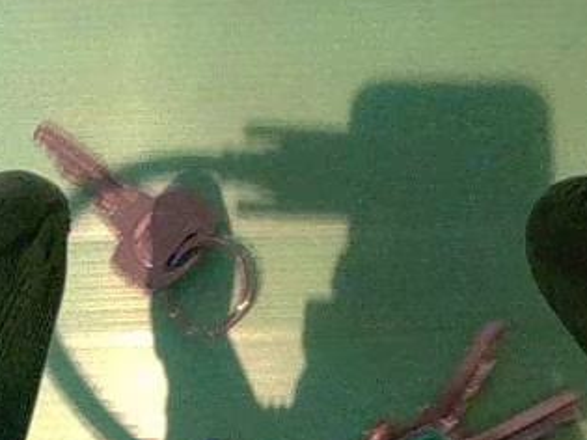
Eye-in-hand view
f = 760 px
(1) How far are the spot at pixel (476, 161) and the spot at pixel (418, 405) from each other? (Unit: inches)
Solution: ~2 inches
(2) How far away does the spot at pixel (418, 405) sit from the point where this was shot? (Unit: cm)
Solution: ~15 centimeters
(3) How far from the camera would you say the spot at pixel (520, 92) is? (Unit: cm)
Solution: ~17 centimeters
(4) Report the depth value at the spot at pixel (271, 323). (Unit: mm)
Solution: ~154 millimeters
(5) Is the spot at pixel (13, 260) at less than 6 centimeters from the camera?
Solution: no
